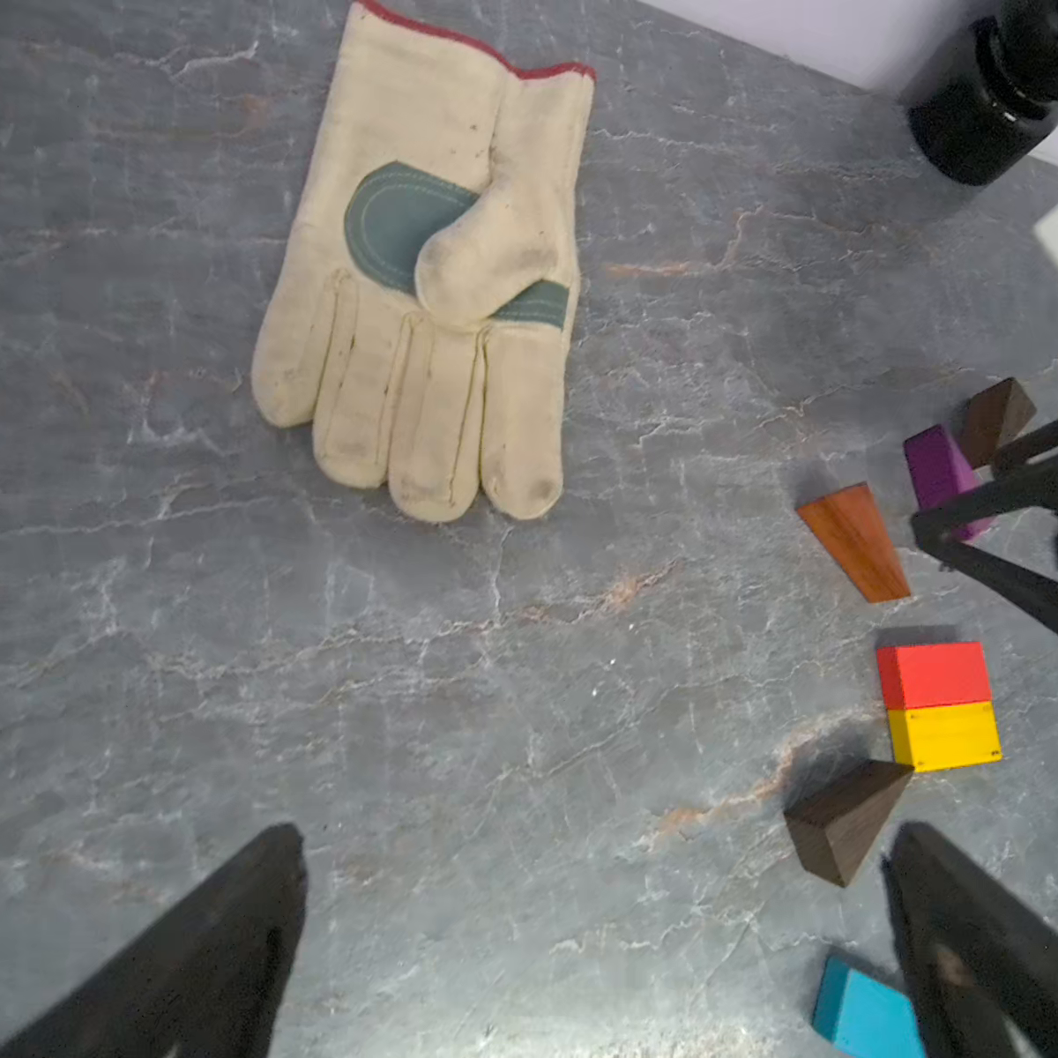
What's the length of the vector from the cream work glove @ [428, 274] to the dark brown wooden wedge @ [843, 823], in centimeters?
About 29.2 cm apart.
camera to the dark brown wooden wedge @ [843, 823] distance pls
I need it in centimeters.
About 26.3 cm.
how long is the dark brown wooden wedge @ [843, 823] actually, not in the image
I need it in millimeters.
Around 61 mm, longest side.
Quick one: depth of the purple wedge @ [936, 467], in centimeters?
Somewhere near 34.3 cm.
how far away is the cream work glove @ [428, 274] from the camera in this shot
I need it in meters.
Approximately 0.262 m.
